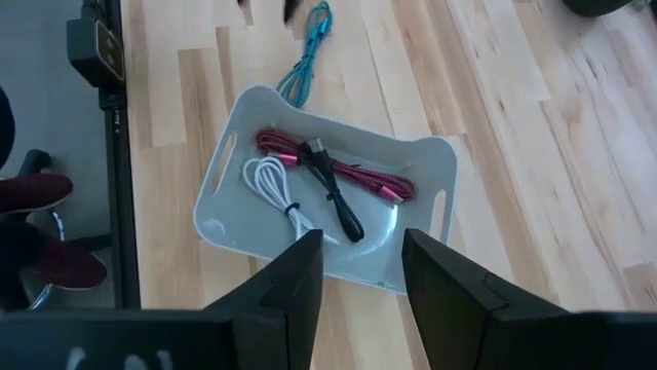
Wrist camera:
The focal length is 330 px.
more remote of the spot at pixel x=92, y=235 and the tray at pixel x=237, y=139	the spot at pixel x=92, y=235
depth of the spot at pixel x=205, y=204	10.5 in
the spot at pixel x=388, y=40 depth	16.2 in
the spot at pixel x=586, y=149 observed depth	15.9 in
